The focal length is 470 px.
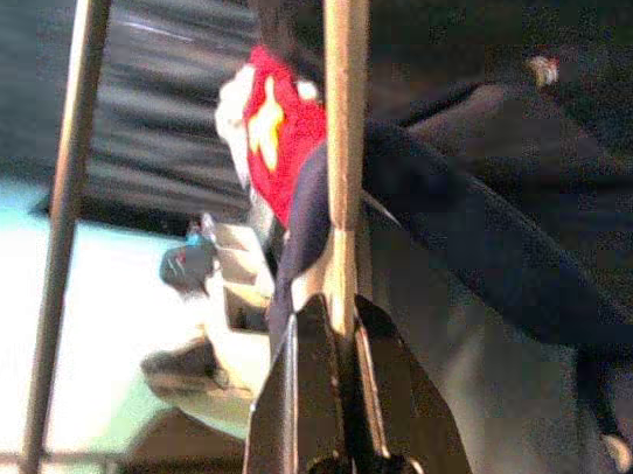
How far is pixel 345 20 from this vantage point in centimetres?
6.8

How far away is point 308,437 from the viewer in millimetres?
64

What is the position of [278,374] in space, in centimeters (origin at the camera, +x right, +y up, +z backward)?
(-0.6, -2.2, -7.5)

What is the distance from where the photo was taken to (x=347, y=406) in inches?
3.07

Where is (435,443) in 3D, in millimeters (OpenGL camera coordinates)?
(17, -29, -67)

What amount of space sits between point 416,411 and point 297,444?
0.062 feet

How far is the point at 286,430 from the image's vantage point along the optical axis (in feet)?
0.215

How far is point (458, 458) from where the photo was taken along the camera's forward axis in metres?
0.066

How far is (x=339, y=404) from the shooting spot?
0.229 ft

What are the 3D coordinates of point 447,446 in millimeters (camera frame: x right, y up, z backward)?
(18, -30, -67)

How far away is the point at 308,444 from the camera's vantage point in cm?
6.3

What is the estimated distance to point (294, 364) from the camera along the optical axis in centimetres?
7.5

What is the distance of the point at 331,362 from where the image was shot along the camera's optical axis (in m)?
0.076
